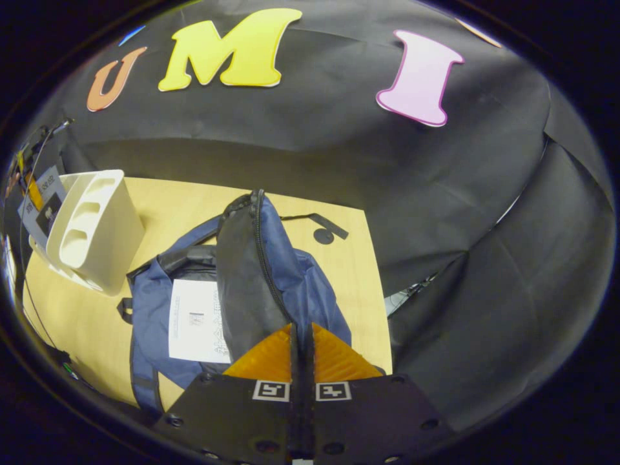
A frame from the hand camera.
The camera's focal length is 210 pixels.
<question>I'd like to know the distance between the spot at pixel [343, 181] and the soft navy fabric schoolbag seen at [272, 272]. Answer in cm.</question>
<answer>47.5 cm</answer>
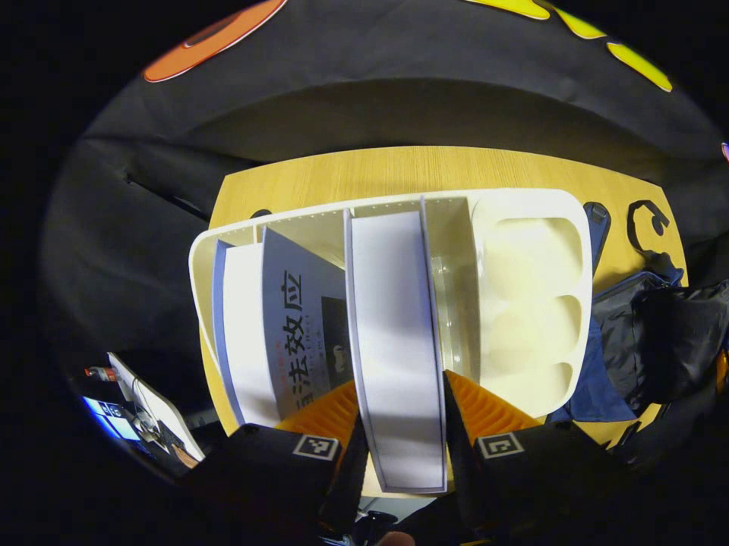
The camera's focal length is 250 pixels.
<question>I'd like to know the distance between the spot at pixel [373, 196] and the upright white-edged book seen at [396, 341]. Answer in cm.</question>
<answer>30.2 cm</answer>
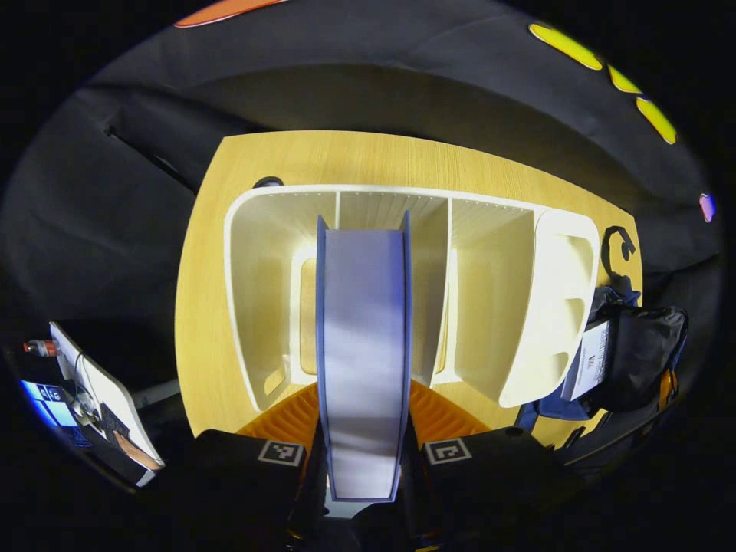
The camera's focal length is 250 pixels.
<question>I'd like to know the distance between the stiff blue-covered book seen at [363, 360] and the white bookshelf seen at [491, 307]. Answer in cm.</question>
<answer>19.4 cm</answer>
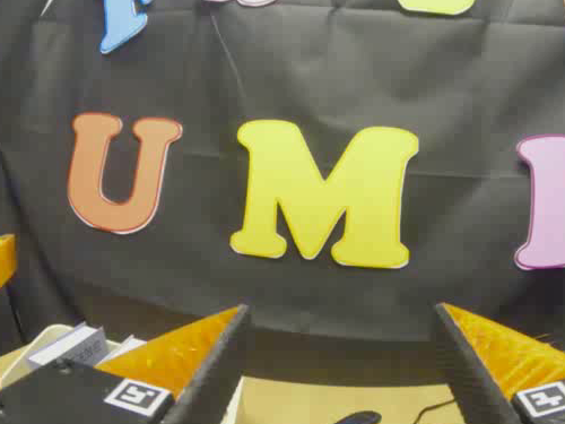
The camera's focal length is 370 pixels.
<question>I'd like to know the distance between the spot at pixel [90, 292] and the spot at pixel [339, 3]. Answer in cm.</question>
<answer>92.5 cm</answer>
